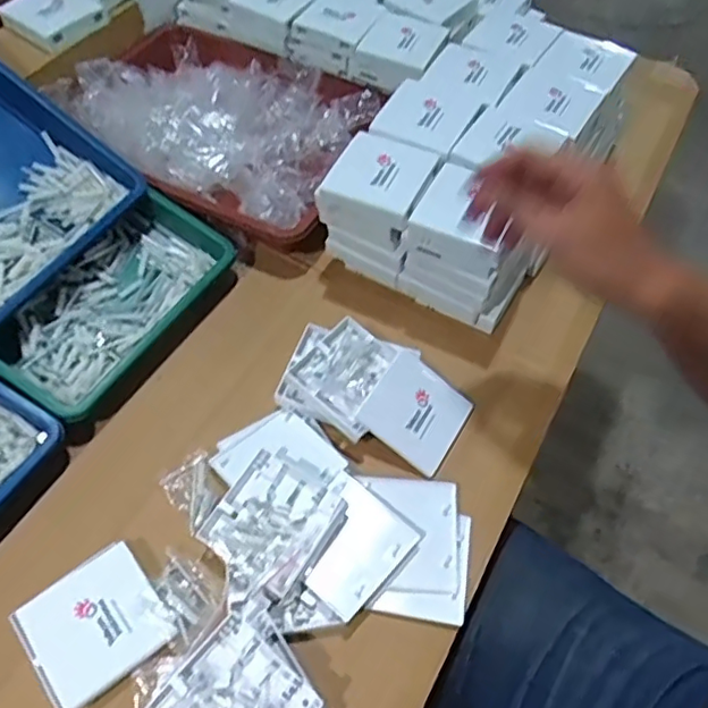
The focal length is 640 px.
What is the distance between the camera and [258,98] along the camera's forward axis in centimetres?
77.7

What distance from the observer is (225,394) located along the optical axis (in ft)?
2.253

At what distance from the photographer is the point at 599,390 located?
139.0 centimetres

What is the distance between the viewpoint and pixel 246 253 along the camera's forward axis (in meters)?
0.688

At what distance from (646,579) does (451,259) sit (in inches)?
36.31

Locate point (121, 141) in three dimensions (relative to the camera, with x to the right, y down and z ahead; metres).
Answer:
(-0.253, -0.232, 0.694)

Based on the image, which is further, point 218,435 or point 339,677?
point 218,435

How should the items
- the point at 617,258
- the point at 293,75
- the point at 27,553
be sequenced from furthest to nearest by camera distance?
1. the point at 293,75
2. the point at 27,553
3. the point at 617,258

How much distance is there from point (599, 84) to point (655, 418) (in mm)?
919

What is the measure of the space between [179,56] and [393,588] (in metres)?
0.729

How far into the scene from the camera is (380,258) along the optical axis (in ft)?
2.053

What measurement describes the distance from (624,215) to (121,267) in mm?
473

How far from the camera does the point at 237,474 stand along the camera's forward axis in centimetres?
53.6

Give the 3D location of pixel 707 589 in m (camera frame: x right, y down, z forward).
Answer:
(0.637, 0.424, 1.148)

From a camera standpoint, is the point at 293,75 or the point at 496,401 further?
the point at 293,75

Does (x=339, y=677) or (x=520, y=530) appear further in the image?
(x=520, y=530)

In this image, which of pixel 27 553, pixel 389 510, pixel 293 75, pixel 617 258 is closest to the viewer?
pixel 617 258

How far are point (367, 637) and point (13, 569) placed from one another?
0.327 meters

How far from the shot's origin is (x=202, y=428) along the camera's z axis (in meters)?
0.685

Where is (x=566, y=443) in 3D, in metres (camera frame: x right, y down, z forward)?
(0.458, 0.192, 1.371)

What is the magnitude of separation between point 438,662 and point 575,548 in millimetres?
867

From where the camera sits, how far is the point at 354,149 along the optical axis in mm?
597

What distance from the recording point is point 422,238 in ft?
1.858
